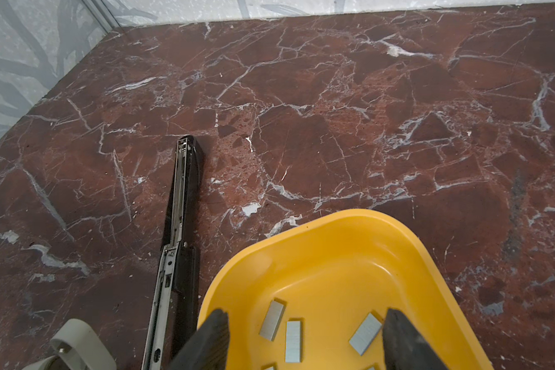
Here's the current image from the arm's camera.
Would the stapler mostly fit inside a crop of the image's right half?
no
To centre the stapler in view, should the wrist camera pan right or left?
left
